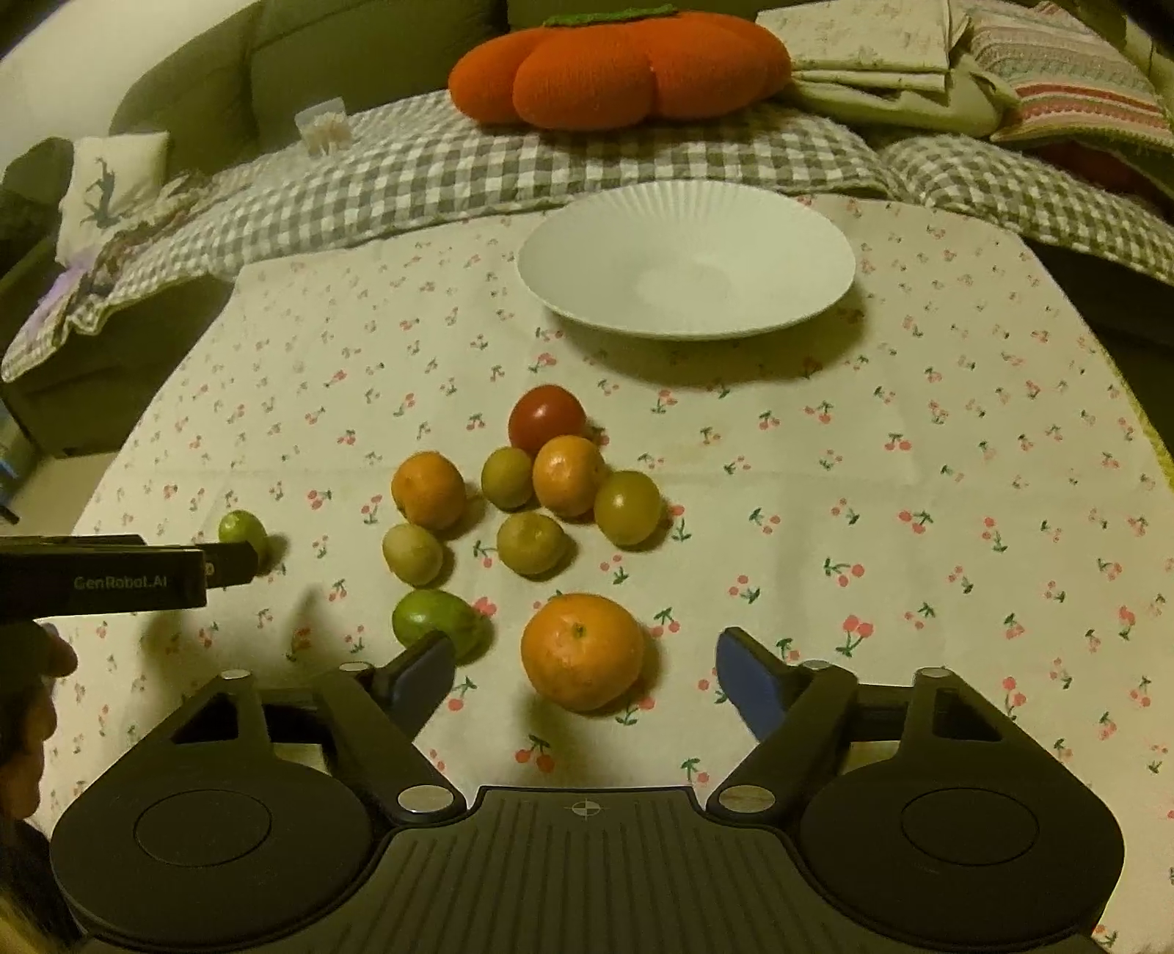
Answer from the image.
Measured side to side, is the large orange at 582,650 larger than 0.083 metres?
Nope.
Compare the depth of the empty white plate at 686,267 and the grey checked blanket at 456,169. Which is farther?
The grey checked blanket is more distant.
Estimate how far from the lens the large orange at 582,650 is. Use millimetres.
I'd estimate 175 millimetres.
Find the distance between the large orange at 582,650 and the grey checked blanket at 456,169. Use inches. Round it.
approx 19 inches
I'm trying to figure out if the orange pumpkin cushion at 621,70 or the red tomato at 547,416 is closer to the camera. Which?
The red tomato, I think.
